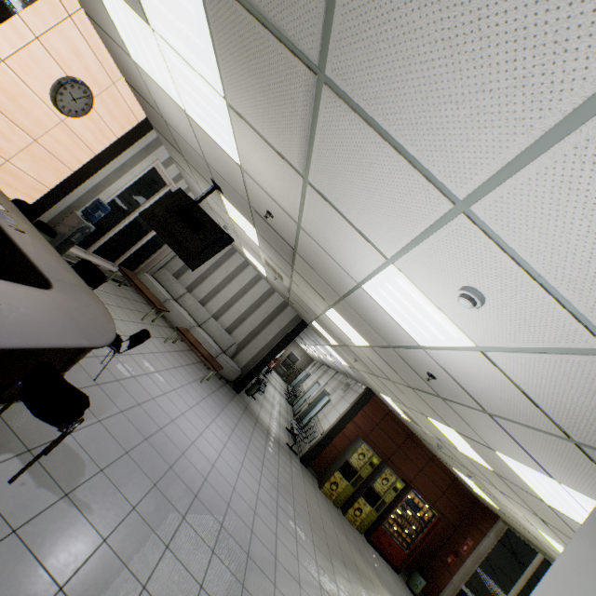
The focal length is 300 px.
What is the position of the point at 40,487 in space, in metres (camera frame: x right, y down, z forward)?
(-2.08, 1.53, 2.40)

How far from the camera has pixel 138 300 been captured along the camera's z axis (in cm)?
893

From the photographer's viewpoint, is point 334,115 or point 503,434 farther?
point 503,434

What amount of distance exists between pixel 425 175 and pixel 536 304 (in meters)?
0.91

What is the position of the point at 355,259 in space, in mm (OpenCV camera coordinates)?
(575, -388, 2992)

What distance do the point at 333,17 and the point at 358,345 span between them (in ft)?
17.9

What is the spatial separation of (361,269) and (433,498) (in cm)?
1025

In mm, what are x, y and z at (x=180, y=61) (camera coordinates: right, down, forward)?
(-1085, -2174, 2744)

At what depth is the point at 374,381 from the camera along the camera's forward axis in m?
8.10

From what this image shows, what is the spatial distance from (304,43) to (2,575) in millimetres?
3500

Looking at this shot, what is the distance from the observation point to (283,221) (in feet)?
12.7

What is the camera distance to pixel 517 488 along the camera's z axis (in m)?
4.77

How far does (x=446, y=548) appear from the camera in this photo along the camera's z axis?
30.7 feet

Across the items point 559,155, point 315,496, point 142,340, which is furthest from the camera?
point 315,496

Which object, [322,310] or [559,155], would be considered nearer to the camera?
[559,155]

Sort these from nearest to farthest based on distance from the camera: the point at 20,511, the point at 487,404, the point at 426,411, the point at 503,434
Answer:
the point at 20,511, the point at 487,404, the point at 503,434, the point at 426,411

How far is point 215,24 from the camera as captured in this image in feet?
6.33

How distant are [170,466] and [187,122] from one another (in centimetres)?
457

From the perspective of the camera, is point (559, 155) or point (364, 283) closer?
point (559, 155)

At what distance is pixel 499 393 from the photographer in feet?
8.90

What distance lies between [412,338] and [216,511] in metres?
3.47

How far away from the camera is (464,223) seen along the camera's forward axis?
155 centimetres

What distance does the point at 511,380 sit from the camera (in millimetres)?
2398
